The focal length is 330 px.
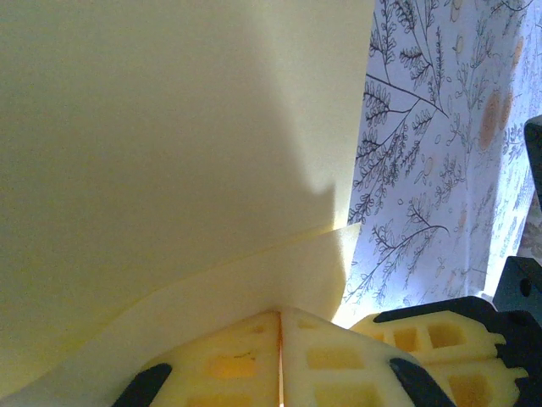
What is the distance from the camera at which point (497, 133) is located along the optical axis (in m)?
0.235

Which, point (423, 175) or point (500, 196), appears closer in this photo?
point (423, 175)

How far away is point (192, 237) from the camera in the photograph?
68 mm

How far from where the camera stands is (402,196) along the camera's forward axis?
140mm

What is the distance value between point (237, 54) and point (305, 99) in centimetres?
2.3

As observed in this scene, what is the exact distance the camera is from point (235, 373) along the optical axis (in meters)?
0.063

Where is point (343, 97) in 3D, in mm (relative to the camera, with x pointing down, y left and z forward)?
(-30, -20, 93)

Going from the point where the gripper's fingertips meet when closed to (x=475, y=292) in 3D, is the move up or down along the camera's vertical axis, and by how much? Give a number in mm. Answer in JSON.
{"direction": "down", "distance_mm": 57}

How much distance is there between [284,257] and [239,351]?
0.028 meters

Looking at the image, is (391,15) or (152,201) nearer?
(152,201)

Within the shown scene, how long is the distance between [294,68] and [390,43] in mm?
47

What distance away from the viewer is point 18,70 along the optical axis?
1.66 inches

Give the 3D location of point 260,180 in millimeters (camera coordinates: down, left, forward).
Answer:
(-6, 3, 78)

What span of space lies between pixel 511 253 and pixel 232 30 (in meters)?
0.557

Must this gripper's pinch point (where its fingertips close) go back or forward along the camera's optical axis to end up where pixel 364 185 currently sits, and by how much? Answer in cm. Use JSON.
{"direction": "forward", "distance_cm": 2.1}

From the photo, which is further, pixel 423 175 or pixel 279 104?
pixel 423 175

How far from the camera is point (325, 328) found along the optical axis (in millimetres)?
77

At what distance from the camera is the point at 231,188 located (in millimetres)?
72

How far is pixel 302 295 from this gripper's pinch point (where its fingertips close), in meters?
0.011

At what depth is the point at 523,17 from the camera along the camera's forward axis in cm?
21.0

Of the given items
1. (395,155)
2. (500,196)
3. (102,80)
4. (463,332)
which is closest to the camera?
(102,80)

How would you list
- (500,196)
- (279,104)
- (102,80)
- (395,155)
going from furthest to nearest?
(500,196) > (395,155) > (279,104) > (102,80)

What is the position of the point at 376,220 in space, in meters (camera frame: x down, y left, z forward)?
(0.007, -0.040, 0.128)

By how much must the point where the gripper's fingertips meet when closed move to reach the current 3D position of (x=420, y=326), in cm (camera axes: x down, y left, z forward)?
(0.6, -4.7, 1.4)

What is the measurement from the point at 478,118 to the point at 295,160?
161mm

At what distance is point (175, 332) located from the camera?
0.070 m
